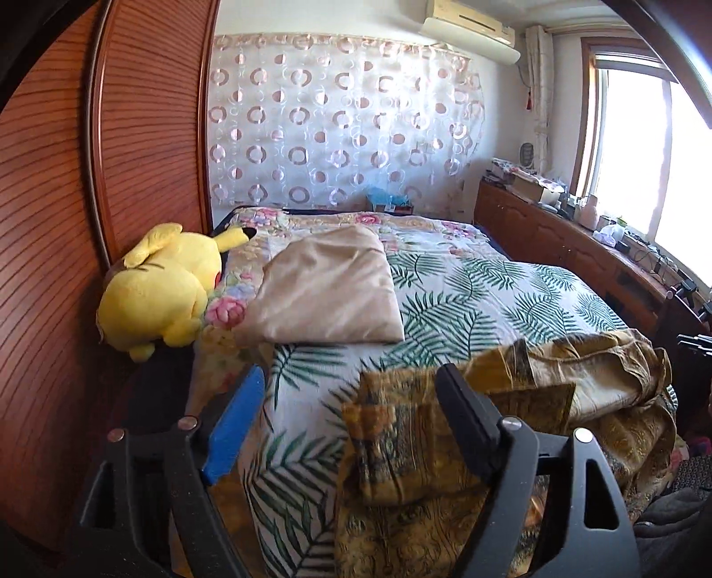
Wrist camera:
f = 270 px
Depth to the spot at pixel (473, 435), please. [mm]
Close to 73 mm.
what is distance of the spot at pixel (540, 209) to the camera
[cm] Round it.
Approximately 144 cm.
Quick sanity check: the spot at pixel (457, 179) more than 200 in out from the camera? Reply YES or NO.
NO
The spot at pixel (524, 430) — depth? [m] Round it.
0.06 m or so.
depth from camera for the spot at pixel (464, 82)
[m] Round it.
Roughly 1.51 m from the viewpoint.
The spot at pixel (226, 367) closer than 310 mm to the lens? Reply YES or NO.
NO
